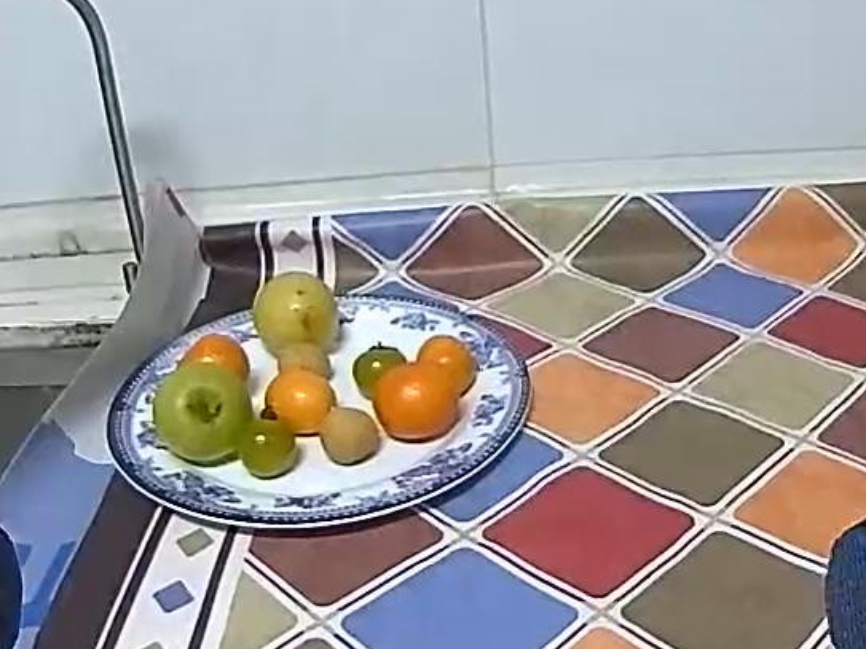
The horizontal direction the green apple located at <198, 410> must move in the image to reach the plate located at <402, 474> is right.
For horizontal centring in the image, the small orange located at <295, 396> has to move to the right.
